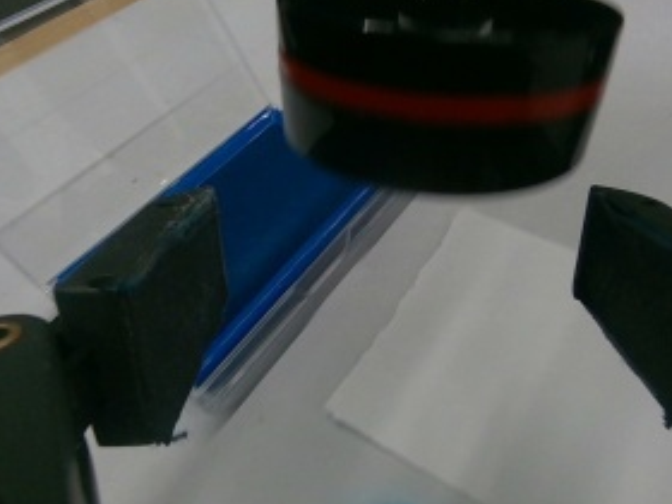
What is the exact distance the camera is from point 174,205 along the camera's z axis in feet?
0.33

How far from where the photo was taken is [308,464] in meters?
0.16

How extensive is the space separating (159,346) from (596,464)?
0.438ft

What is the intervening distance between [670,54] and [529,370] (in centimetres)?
23.1

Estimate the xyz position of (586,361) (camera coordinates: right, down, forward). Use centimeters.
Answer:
(8.6, 3.7, 17.1)

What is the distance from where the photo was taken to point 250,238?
21.4 centimetres

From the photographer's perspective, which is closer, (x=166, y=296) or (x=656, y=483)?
(x=166, y=296)

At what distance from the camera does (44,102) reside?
0.685 feet

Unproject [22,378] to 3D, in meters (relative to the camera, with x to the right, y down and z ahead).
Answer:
(-0.038, 0.015, 0.066)

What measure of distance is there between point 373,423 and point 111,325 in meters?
0.11

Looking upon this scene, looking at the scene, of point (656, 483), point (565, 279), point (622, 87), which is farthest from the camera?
point (622, 87)

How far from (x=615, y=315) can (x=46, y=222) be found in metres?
0.26

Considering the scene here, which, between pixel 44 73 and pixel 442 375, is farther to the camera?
pixel 44 73

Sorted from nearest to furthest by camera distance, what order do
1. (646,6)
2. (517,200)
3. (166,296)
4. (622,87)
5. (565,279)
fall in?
(166,296), (565,279), (517,200), (622,87), (646,6)

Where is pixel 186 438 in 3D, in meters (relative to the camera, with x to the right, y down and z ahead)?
(-0.049, 0.062, 0.175)

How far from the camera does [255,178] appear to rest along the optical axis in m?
0.24

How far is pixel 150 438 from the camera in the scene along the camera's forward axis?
0.263 feet

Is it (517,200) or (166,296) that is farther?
(517,200)

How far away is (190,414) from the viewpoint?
18.1 centimetres

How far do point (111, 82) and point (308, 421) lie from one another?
164 millimetres

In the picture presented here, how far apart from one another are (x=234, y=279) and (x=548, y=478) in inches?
5.00

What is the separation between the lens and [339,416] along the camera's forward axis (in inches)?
6.75

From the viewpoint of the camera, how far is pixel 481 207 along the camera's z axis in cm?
22.6
